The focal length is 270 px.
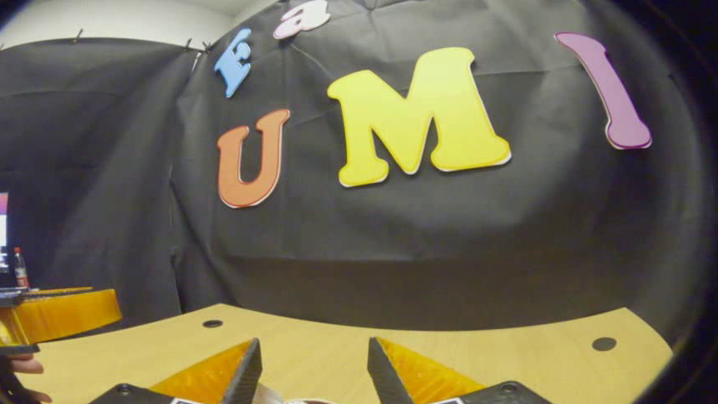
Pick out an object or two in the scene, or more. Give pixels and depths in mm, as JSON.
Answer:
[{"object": "wooden bench", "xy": [515, 371], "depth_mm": 271}]

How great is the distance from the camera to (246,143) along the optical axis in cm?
74.7

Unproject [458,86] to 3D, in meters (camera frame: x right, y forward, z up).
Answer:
(0.213, 0.475, 0.269)

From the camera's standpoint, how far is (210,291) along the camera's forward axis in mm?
763

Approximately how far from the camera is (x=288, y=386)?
12.04 inches

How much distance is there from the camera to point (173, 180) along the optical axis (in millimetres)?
894

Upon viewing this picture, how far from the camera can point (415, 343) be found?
43.7 centimetres

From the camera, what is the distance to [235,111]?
80.4 centimetres

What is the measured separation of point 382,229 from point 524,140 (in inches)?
13.44

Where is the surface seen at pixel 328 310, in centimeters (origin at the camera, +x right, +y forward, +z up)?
(-6.5, 56.5, -28.3)

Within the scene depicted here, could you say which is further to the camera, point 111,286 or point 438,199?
point 111,286

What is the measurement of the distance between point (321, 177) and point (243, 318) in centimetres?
49.0

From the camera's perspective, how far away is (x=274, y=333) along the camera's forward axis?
0.522 meters

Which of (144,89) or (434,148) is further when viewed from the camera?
(144,89)

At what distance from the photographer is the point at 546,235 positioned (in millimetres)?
382

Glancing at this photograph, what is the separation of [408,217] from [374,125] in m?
0.234

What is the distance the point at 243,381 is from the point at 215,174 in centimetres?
86.8

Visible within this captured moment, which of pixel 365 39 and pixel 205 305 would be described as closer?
pixel 365 39
